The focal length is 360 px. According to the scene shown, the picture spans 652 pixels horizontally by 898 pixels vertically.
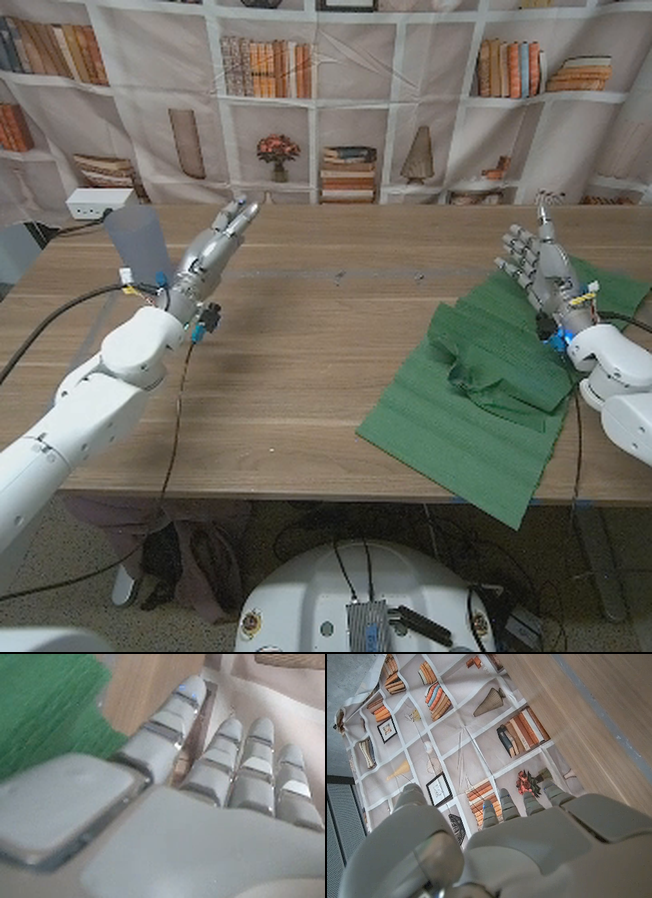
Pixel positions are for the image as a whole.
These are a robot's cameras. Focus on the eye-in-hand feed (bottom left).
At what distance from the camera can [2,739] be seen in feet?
0.615

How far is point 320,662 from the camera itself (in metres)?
0.468

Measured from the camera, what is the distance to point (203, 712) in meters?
0.520

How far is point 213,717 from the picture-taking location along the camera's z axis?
518 millimetres

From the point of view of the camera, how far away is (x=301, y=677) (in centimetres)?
47.8

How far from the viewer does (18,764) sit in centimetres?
19.3

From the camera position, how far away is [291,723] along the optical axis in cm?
48.6

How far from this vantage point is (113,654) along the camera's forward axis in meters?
0.260
